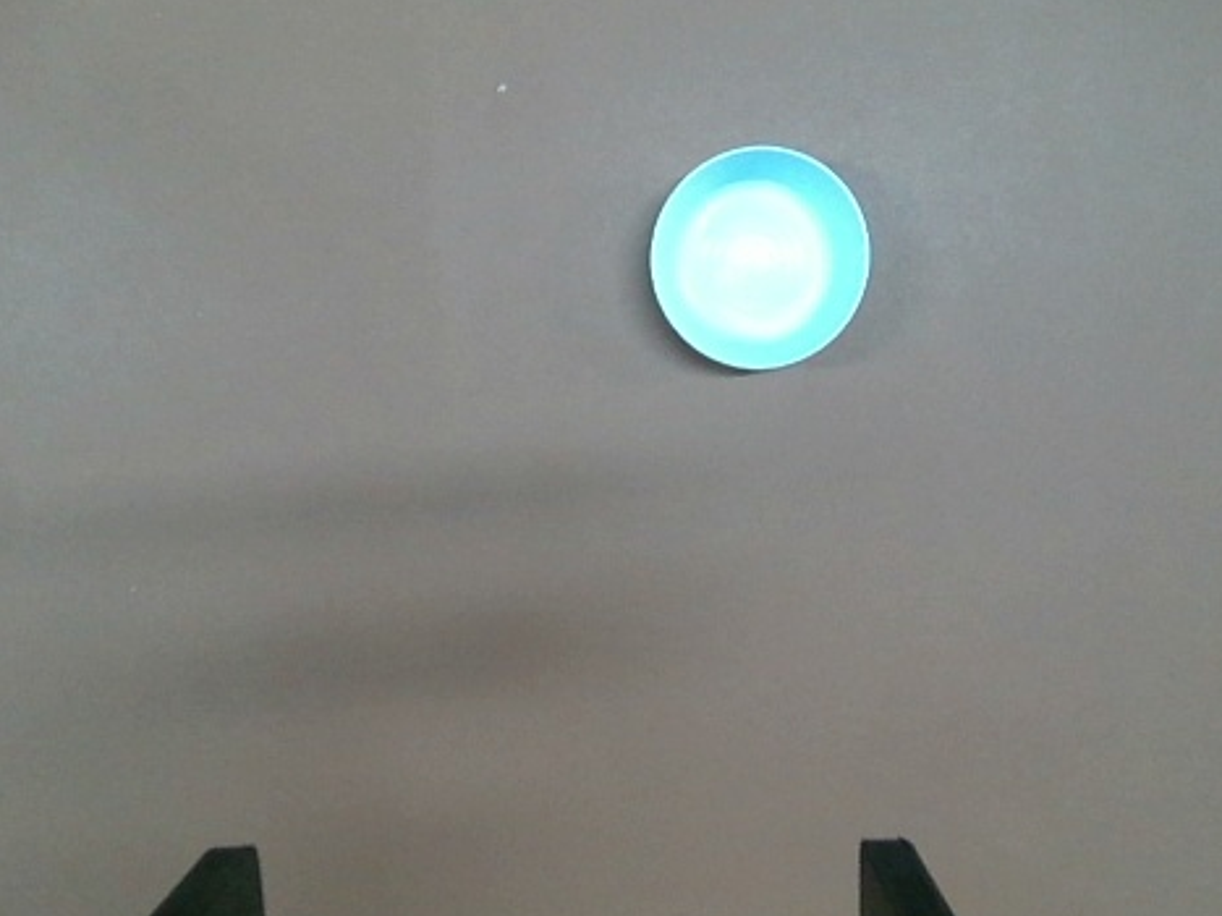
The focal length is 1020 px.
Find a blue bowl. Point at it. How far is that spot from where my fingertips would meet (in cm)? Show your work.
Where the fingertips would meet: at (562, 859), depth ≈ 16.4 cm
Blue bowl: at (760, 239), depth ≈ 58.9 cm
Forward = object depth - fingertip depth = 58.9 - 16.4 = 42.5 cm
Right of the fingertips ≈ 8.7 cm
Down from the fingertips ≈ -20.6 cm
Straight-line distance = √(forward² + right² + down²) = √(42.5² + 8.7² + (-20.6)²) = 48.0 cm
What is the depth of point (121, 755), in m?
0.663
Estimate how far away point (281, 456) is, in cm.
62.6
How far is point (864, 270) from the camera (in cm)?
56.4
